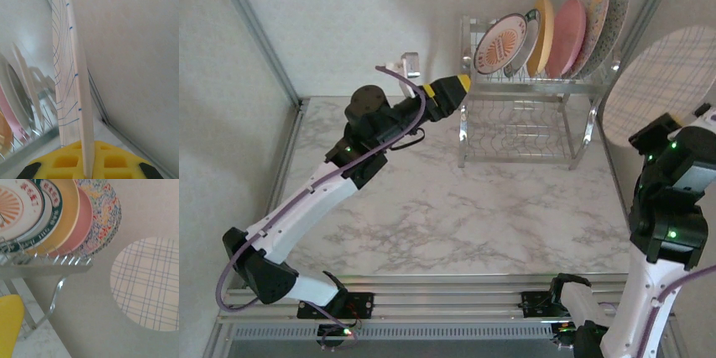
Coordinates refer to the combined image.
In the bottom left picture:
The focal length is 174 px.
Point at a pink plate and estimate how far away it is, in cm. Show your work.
Location: (84, 222)
Edge pixels: (64, 254), (88, 197)
Apparent size = √((88 - 64)² + (254 - 197)²) = 62 px
Actual size ≈ 15.1 cm
Distance from the camera = focal length × actual size / apparent size = 174 × 15.1 / 62 = 42.4 cm
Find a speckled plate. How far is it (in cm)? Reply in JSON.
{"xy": [106, 212], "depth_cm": 44.2}
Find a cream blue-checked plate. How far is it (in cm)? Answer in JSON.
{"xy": [162, 283], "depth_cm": 43.9}
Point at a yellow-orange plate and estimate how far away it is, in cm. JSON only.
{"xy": [69, 203], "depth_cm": 34.3}
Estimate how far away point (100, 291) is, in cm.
72.0
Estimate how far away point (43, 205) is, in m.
0.31
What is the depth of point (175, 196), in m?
0.64
